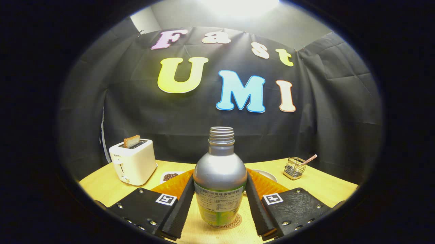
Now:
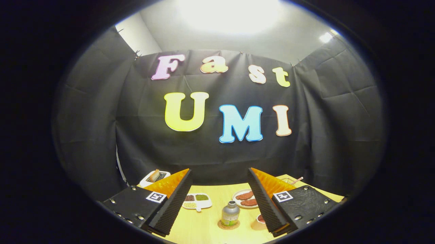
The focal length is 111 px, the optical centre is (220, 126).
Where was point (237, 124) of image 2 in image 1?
[238, 90]
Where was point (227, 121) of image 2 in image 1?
[227, 86]
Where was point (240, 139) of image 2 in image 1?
[240, 107]
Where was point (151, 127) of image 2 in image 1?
[141, 91]
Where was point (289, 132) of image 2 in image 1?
[293, 109]
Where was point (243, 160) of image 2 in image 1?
[242, 134]
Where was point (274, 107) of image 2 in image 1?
[277, 82]
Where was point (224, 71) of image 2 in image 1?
[226, 42]
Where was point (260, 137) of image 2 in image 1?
[262, 109]
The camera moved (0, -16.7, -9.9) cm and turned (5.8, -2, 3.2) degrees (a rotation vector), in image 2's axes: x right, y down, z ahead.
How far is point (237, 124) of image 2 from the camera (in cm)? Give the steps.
In image 1: (238, 90)
Lens distortion: too large to triangulate
Depth ≈ 75.1 cm
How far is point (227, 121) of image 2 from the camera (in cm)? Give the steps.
In image 1: (227, 86)
Lens distortion: too large to triangulate
Depth ≈ 74.1 cm
